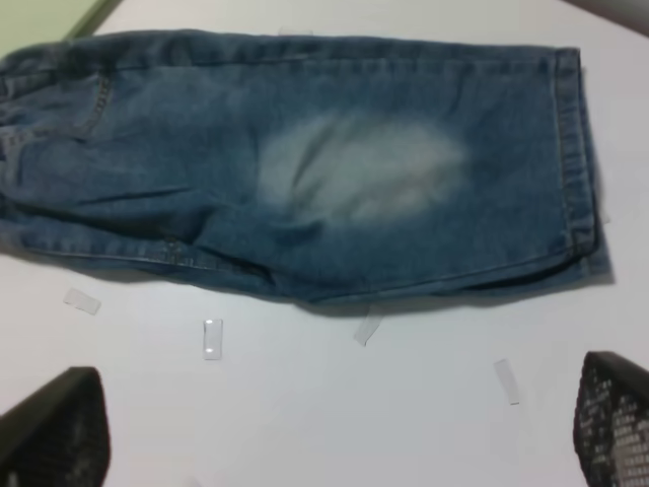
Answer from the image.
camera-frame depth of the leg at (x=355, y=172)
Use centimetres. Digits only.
46.7
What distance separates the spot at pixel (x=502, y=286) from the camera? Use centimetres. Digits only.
45.3
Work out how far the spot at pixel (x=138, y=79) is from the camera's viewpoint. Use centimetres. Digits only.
51.0
